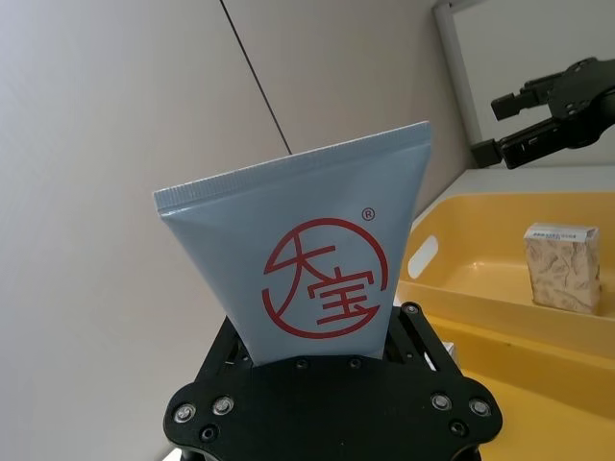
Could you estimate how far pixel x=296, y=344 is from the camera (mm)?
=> Approximately 116 mm
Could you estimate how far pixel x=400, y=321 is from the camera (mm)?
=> Approximately 144 mm
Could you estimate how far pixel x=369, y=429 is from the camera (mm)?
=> Approximately 96 mm
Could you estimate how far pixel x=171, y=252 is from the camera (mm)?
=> Approximately 469 mm
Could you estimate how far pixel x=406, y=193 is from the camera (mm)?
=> Approximately 97 mm
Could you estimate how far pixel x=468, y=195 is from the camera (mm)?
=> Approximately 514 mm
